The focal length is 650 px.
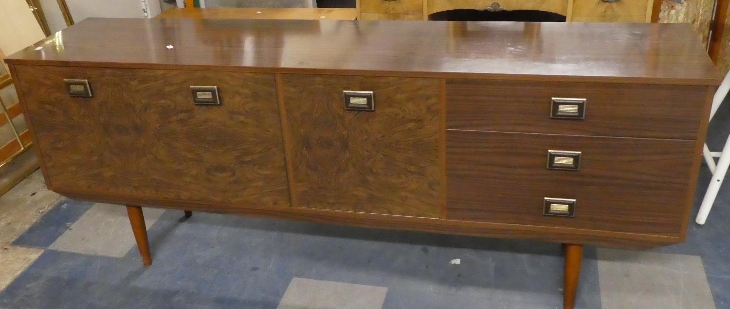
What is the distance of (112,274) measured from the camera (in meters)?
2.12

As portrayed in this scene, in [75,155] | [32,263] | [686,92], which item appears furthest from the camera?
[32,263]

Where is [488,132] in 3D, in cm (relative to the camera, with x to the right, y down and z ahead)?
(29, -5, 153)

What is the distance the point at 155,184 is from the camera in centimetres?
185

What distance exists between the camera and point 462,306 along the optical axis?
74.2 inches

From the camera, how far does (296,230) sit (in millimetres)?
2273

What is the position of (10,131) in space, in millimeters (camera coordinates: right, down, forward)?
(-1594, -102, 2928)

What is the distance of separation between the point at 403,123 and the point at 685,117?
2.03ft

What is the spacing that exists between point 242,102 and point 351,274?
0.70 m

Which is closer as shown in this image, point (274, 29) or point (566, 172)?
point (566, 172)

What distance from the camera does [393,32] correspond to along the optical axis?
1.84 m

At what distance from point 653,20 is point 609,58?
1.47 meters

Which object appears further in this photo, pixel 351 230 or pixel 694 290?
pixel 351 230

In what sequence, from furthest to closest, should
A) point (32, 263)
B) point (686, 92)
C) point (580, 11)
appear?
point (580, 11)
point (32, 263)
point (686, 92)

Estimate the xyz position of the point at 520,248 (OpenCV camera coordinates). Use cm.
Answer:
(50, 30, 211)

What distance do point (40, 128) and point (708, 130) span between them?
8.14ft

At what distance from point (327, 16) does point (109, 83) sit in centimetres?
130

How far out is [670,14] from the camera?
9.00 feet

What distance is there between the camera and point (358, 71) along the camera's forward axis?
59.7 inches

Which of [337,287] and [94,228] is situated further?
[94,228]

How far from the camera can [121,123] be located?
1763 millimetres

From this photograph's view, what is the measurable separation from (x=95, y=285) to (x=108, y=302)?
12cm

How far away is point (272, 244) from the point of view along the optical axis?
221 centimetres
